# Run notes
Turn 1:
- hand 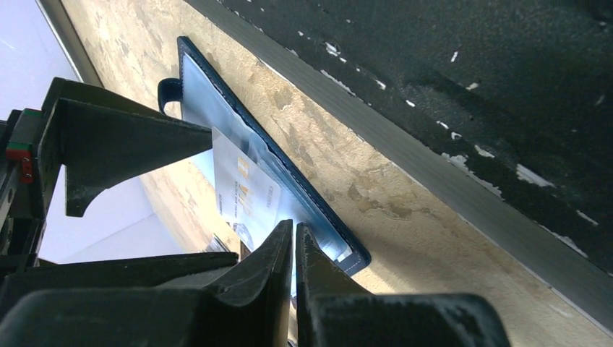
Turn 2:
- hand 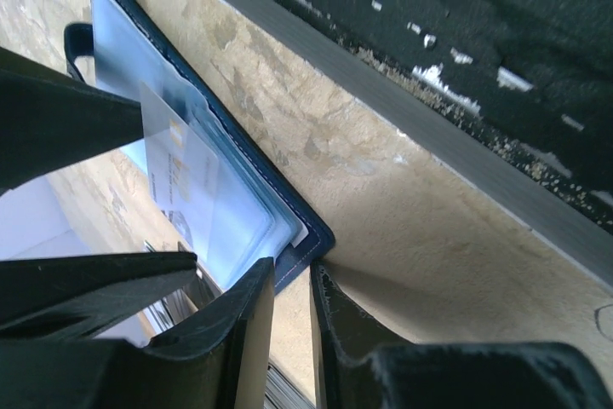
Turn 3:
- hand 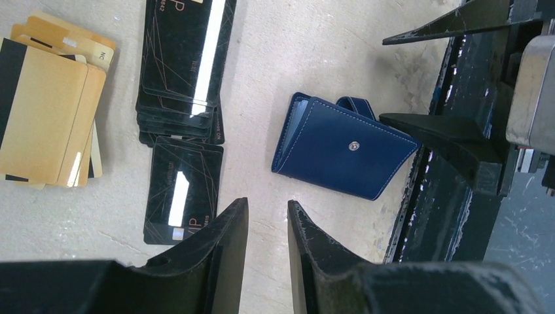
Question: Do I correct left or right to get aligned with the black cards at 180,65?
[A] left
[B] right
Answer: [A] left

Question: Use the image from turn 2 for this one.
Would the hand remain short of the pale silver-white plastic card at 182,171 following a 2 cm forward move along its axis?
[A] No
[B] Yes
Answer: [B] Yes

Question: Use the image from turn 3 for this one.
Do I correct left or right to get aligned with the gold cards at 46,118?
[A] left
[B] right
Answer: [A] left

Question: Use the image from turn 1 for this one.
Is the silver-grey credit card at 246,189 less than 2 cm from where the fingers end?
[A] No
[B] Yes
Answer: [A] No

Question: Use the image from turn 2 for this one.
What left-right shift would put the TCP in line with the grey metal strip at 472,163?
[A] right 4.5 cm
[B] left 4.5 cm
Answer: [A] right 4.5 cm

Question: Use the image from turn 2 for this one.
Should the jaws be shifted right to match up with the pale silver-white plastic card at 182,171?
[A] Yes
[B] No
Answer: [B] No

